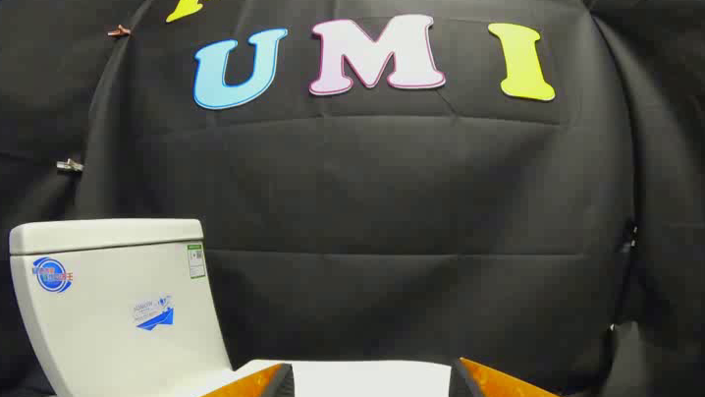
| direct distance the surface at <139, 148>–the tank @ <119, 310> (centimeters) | 86.2 |
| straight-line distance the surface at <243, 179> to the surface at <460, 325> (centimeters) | 76.6 |
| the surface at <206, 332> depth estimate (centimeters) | 47.2 |
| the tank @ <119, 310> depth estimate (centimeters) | 30.9 |
